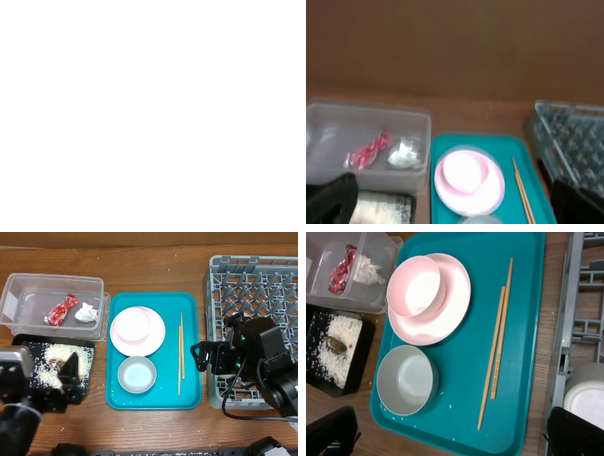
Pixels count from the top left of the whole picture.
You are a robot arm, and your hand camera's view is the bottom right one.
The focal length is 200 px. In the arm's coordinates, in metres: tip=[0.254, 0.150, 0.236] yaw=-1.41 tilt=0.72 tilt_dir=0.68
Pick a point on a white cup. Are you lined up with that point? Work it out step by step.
White cup: pixel (599, 401)
Where the gripper would land if it went straight down: (514, 391)
Offset right in the picture: about 0.088 m
Offset up in the picture: about -0.002 m
Picture right, in the arm's axes = (cos(yaw), sin(yaw)) = (cos(-1.41), sin(-1.41)) = (0.160, -0.987)
Picture up, in the arm's axes = (-sin(yaw), cos(yaw)) = (0.987, 0.160)
Move = offset right * picture right + offset up * picture up = 0.088 * (0.160, -0.987) + (-0.002) * (0.987, 0.160) = (0.012, -0.087) m
Target = tip + move = (0.254, 0.150) + (0.012, -0.087) = (0.266, 0.063) m
Distance to move = sqrt(0.012^2 + (-0.087)^2) = 0.088 m
Lined up (within 0.02 m)? 0.088 >= 0.02, so no
